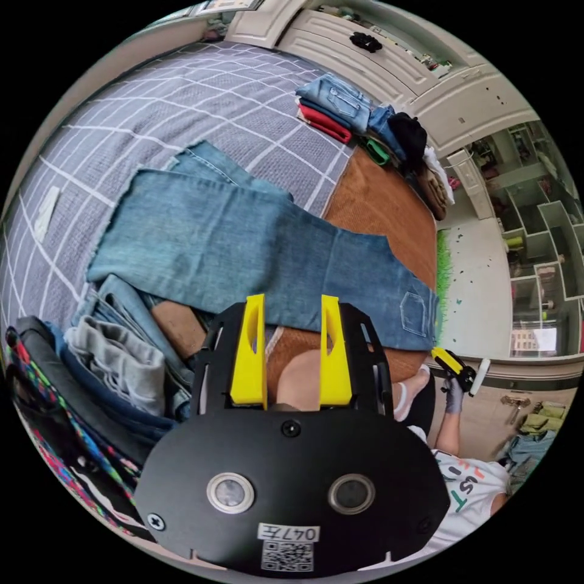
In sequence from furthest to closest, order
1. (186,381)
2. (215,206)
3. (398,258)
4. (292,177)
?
(398,258)
(292,177)
(215,206)
(186,381)

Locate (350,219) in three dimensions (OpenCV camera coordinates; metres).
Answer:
(0.169, -0.233, 0.472)

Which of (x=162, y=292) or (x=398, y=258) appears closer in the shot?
(x=162, y=292)

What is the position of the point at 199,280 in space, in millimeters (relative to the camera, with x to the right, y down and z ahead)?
(-162, -27, 266)

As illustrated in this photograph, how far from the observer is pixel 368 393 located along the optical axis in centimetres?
6.2

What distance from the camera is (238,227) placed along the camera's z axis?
12.21 inches

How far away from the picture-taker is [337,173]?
47.9 centimetres

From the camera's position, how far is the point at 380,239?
49.3 cm

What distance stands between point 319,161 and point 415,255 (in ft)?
1.79

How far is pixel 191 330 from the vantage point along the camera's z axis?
244 mm

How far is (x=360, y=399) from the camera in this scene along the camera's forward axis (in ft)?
0.20

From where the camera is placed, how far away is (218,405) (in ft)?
0.18

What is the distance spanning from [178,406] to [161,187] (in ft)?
1.36

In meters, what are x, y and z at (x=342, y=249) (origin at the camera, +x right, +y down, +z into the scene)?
(0.128, -0.125, 0.431)

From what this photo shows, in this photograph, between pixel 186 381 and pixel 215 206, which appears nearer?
pixel 186 381

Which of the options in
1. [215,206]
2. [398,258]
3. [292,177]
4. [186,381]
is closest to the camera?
[186,381]

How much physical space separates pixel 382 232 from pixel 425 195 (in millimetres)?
560

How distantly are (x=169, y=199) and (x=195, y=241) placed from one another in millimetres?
128

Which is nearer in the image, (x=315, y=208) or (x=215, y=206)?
(x=215, y=206)

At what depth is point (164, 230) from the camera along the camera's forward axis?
0.872 feet

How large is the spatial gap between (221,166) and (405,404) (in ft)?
2.79

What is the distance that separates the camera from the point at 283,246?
1.130 ft

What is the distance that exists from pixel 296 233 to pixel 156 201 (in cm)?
32.1
